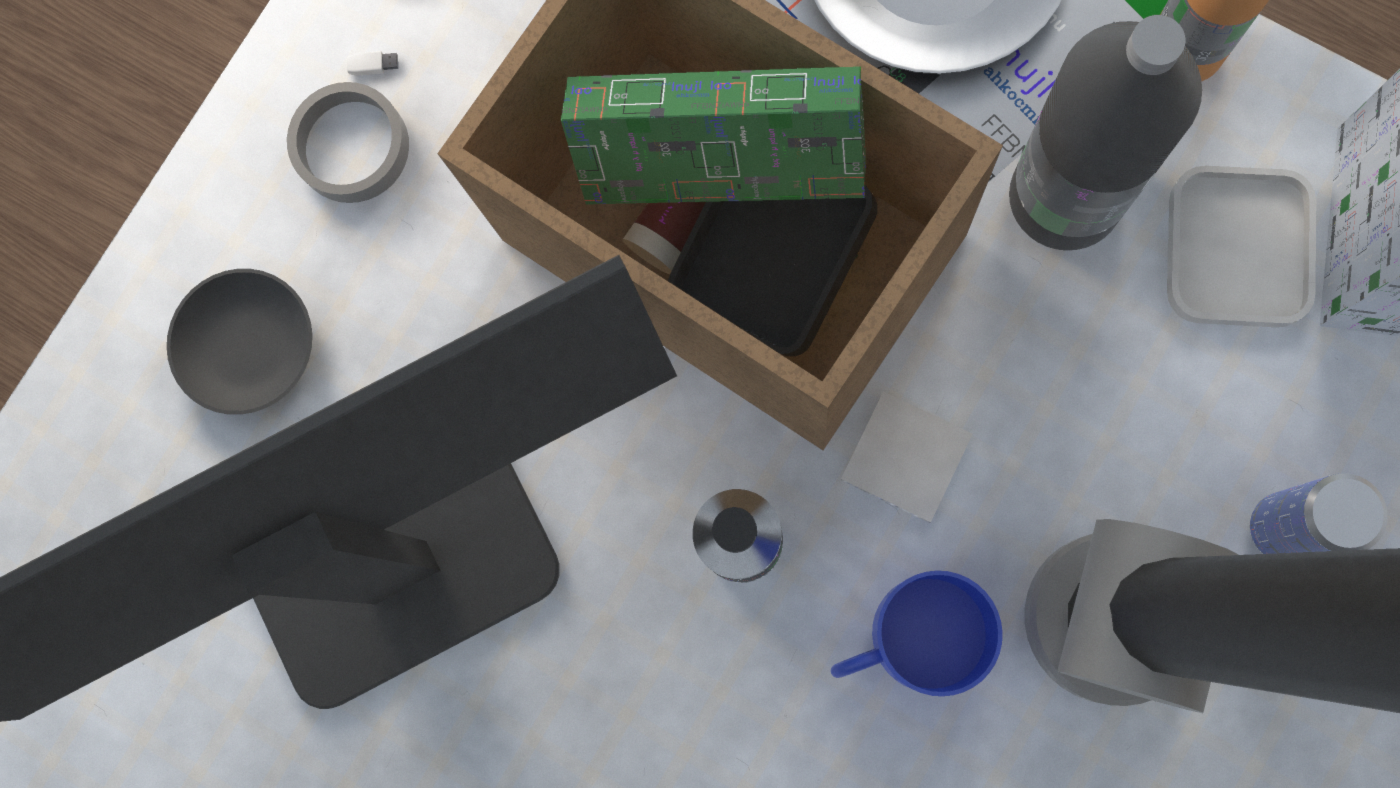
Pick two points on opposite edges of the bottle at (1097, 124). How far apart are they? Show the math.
Physical span ≈ 8.8 cm
Edges: (1051, 90), (1157, 170)
Apparent span = √((1157 - 1051)² + (170 - 90)²) = 133 px
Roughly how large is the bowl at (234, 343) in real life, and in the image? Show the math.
Physical span ≈ 11.3 cm
Edges: (173, 374), (305, 308)
Apparent span = √((305 - 173)² + (374 - 308)²) = 148 px
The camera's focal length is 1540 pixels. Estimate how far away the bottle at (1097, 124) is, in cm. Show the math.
Depth = focal length × physical span / apparent span = 1540 × 8.8 / 133 = 101.9 cm
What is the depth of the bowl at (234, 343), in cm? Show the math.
Depth = focal length × physical span / apparent span = 1540 × 11.3 / 148 = 117.6 cm
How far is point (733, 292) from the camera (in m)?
1.15
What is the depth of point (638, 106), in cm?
98.9
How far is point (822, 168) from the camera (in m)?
1.01
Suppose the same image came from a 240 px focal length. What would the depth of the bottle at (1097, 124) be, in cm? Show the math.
Depth = focal length × physical span / apparent span = 240 × 8.8 / 133 = 15.9 cm
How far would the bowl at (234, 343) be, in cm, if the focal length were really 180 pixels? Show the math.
Depth = focal length × physical span / apparent span = 180 × 11.3 / 148 = 13.7 cm
